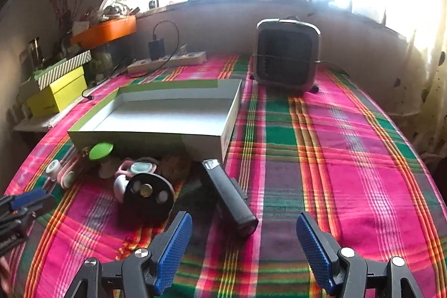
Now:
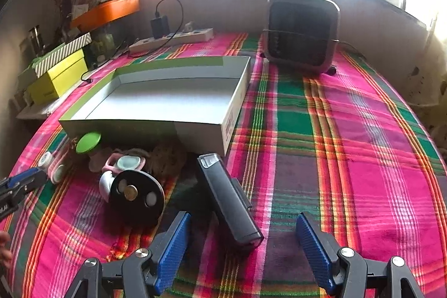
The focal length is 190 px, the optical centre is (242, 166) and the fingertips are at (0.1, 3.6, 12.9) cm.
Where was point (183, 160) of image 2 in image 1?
[189, 166]
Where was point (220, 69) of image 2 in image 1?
[215, 91]
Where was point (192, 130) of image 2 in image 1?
[195, 141]
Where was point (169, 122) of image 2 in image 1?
[176, 134]
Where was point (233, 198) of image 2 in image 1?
[233, 192]
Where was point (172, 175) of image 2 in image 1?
[180, 179]
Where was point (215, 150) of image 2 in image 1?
[215, 157]
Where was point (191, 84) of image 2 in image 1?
[189, 103]
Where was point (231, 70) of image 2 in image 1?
[225, 92]
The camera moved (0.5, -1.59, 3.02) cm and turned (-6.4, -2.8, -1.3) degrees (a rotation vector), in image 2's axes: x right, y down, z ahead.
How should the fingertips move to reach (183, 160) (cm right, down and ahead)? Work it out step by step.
In image 1: (189, 166)
Lens distortion: small
Corrected for the turn = (189, 166) rotated by (6.4, 2.8, 1.3) degrees = (199, 144)
Disparity in x = 199 − 183 = 16 px
Pixels from centre = 199 − 242 = -43 px
Depth = (focal length × move right − pixels from centre × move ahead) ÷ disparity = (190 × 0.5 − (-43) × 3.02) ÷ 16 = (95 − (-129.86)) ÷ 16 = 224.86 ÷ 16 = 14.1 cm
Right of the camera = (x − centre x) × depth ÷ focal length = (183 − 242) × 14.1 ÷ 190 = -4.4 cm
Down from the camera = (y − centre y) × depth ÷ focal length = (160 − 166) × 14.1 ÷ 190 = -0.4 cm
Offset = (right, down, depth) − fingertips = (-4.4, -0.4, 14.1) − (0.1, 3.6, 12.9) = (-4.5, -4.0, 1.2) cm
Would closing now pinch that exact spot? no
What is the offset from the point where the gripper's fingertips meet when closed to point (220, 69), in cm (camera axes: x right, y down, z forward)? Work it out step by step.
In image 1: (215, 91)
Lens distortion: too large to triangulate
Estimated depth ≈ 23.7 cm
Right of the camera ≈ -2.9 cm
Down from the camera ≈ -13.4 cm
Offset = (right, down, depth) − fingertips = (-2.9, -13.4, 23.7) − (0.1, 3.6, 12.9) = (-3.0, -17.0, 10.8) cm
Would closing now pinch that exact spot? no
